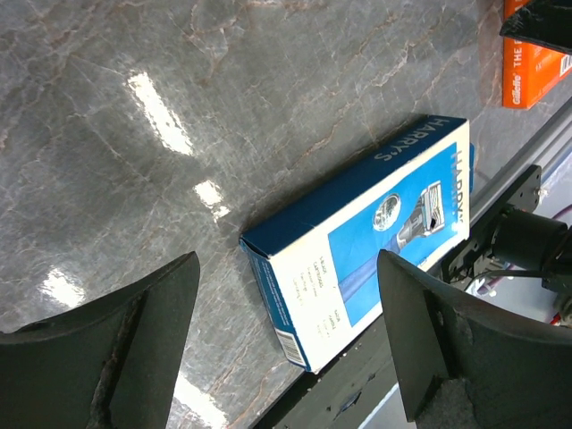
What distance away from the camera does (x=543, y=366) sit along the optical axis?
51 mm

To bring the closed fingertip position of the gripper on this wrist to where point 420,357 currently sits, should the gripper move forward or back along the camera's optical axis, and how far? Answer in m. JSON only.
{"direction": "back", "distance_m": 0.049}

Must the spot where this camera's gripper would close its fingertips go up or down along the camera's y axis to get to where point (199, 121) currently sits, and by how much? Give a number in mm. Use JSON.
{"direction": "up", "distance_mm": 66}

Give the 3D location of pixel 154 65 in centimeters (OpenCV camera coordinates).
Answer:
(-6.2, -6.7, 15.6)

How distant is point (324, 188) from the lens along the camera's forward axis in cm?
23.2

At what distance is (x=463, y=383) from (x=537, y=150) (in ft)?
1.528

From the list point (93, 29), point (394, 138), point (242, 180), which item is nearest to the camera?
point (93, 29)

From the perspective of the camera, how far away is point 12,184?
140 millimetres

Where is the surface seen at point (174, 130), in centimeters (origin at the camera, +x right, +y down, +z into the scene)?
(-5.7, -4.1, 17.0)

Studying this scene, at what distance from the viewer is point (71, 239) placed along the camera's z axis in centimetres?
15.8

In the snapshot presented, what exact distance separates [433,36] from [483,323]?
252 millimetres

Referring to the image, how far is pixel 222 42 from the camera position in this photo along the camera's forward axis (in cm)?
17.1

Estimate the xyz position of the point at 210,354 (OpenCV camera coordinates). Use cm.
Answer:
(-5.3, 9.0, 22.7)

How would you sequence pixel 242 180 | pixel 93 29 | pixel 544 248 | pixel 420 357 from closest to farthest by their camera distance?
pixel 420 357 → pixel 93 29 → pixel 242 180 → pixel 544 248

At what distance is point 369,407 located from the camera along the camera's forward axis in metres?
0.376

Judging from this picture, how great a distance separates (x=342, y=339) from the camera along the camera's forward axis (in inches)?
10.06

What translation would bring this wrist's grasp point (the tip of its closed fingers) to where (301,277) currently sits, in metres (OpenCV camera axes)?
(0.008, 0.018, 0.058)

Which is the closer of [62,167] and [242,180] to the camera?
[62,167]

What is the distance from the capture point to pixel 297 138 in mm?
214

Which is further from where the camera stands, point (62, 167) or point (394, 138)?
point (394, 138)

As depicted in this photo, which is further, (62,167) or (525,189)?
(525,189)

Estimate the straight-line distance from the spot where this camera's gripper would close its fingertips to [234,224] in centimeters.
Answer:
6.8

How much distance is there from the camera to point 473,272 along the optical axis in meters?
0.401

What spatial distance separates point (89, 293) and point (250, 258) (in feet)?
0.279

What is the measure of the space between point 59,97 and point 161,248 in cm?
8.3

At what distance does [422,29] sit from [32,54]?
236mm

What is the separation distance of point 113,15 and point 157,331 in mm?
127
